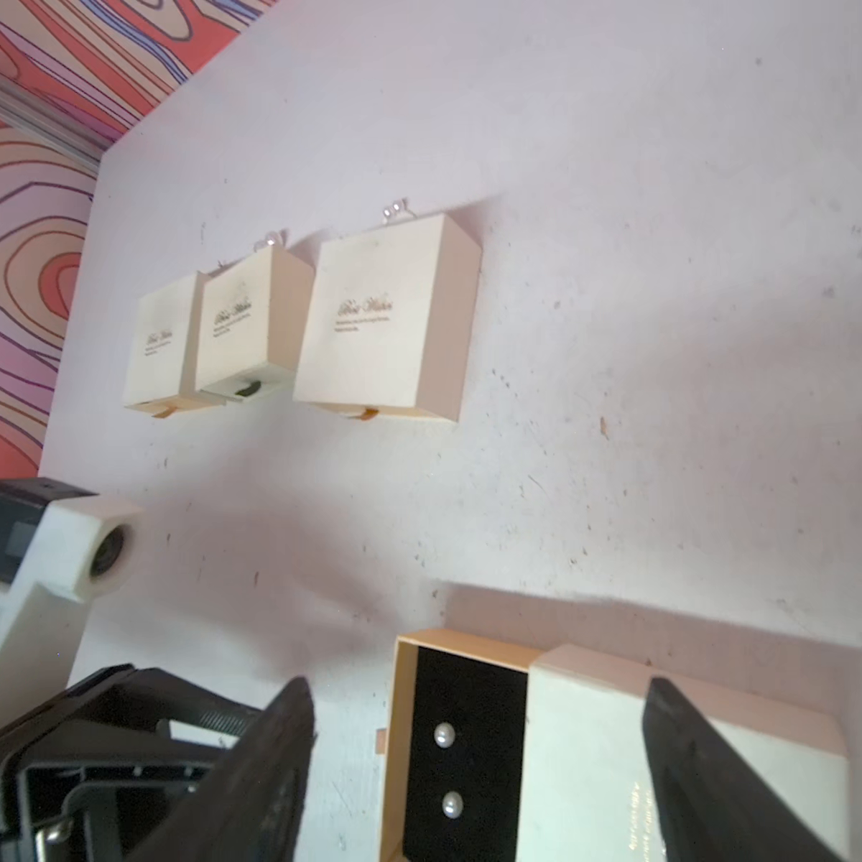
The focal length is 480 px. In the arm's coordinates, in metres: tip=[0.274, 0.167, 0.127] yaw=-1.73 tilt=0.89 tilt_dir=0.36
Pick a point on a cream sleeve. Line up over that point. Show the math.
Cream sleeve: pixel (592, 745)
Spot straight below the gripper: (635, 642)
Error right in the image: about -0.007 m
Error up in the image: about -0.026 m
Image right, in the arm's axes = (cos(yaw), sin(yaw)) = (cos(-1.73), sin(-1.73)) = (-0.159, -0.987)
Image up, in the arm's axes = (-sin(yaw), cos(yaw)) = (0.987, -0.159)
Move = error right * image right + error up * image up = -0.007 * (-0.159, -0.987) + (-0.026) * (0.987, -0.159) = (-0.025, 0.011) m
Goal = tip + move = (0.274, 0.167) + (-0.025, 0.011) = (0.249, 0.178) m
Distance to move = sqrt((-0.025)^2 + 0.011^2) = 0.027 m
Lined up before the move (within 0.02 m)? 0.027 >= 0.02, so no
